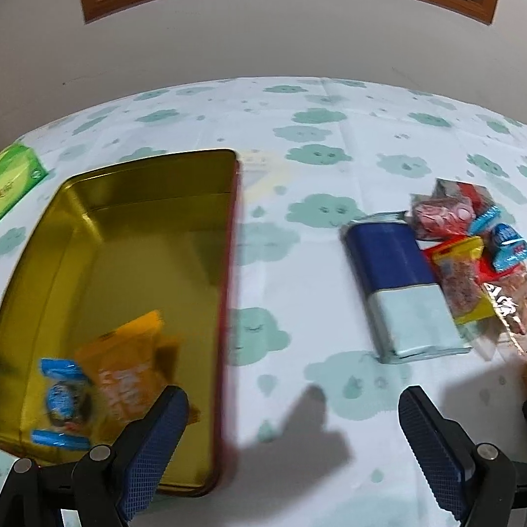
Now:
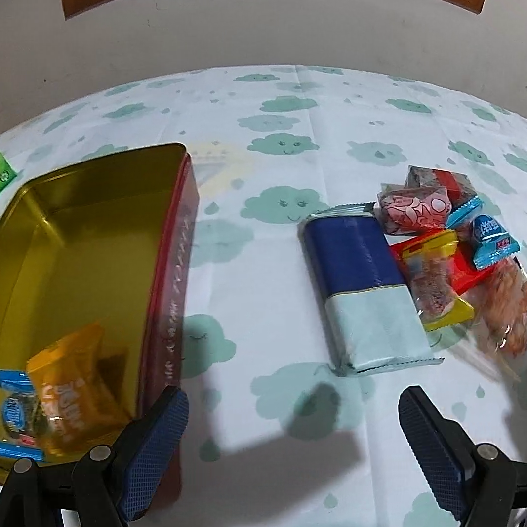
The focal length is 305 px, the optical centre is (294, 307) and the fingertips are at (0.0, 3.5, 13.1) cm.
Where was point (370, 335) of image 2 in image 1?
[410, 327]
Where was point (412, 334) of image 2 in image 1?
[444, 326]
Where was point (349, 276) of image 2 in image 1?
[389, 275]
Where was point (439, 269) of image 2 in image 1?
[468, 271]
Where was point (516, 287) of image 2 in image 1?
out of view
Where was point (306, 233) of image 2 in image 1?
[349, 237]
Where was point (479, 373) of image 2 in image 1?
[501, 363]
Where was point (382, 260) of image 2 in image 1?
[416, 261]
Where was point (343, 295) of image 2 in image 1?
[384, 291]
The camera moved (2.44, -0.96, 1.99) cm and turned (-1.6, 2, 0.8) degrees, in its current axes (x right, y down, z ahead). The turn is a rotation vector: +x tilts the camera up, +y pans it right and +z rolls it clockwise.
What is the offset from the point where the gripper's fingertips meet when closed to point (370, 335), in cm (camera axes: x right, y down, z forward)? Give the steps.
Match in image 1: (410, 327)
Lens distortion: too large to triangulate
Depth by eye ≈ 16.5 cm
Right of the camera = (x − centre x) × depth / focal length = (370 − 294) × 16.5 / 305 = 4.1 cm
Down from the camera = (y − centre y) × depth / focal length = (335 − 307) × 16.5 / 305 = 1.5 cm
From the fingertips = (right, down, depth) − fingertips = (4.1, 1.5, 16.5) − (0.0, 3.5, 13.1) = (4.1, -2.0, 3.4) cm
Would closing now pinch that exact spot? no
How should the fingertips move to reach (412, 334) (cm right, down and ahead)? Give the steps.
Match in image 1: (444, 326)
Lens distortion: too large to triangulate
Depth by eye ≈ 16.7 cm
Right of the camera ≈ 6.8 cm
Down from the camera ≈ 1.5 cm
From the fingertips = (right, down, depth) − fingertips = (6.8, 1.5, 16.7) − (0.0, 3.5, 13.1) = (6.8, -2.0, 3.6) cm
Would closing now pinch that exact spot? no
